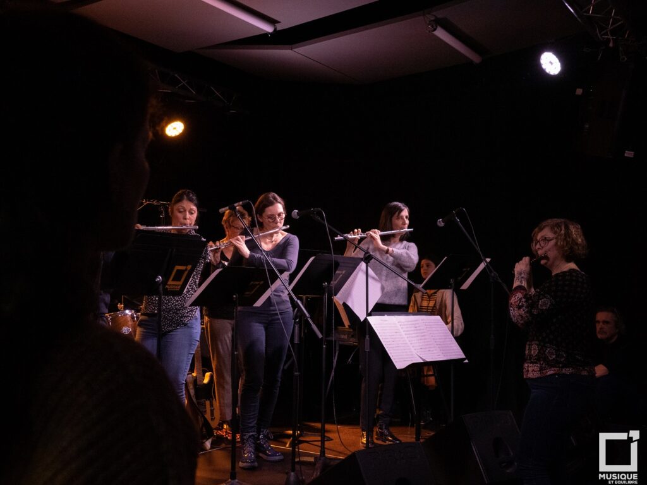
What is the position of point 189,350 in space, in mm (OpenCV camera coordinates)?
(-854, 689, 3746)

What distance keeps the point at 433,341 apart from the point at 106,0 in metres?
3.64

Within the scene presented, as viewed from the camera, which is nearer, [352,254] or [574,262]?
[574,262]

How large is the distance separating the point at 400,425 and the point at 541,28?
4108 mm

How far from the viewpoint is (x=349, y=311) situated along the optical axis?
196 inches

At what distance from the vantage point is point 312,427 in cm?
569

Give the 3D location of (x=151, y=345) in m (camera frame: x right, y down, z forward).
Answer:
(-1.05, 0.63, 3.61)

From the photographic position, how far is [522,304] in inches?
119

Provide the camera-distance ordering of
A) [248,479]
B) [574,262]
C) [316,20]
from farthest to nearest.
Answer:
[316,20]
[248,479]
[574,262]

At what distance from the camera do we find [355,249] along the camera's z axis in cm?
506

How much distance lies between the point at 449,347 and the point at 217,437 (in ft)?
7.32

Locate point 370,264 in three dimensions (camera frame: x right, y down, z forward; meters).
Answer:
(0.39, 0.18, 4.83)

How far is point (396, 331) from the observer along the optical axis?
375cm

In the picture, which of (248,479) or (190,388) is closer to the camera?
(248,479)

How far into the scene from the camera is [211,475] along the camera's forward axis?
12.7ft

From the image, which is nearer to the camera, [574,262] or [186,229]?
[574,262]

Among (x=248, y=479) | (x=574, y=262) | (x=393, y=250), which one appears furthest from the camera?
(x=393, y=250)

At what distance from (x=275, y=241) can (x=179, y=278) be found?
118 centimetres

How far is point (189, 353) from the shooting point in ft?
12.3

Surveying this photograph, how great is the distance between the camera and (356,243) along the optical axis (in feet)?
13.8

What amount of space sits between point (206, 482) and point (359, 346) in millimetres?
1635

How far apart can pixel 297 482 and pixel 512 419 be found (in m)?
1.34

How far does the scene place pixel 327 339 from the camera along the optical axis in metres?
5.87
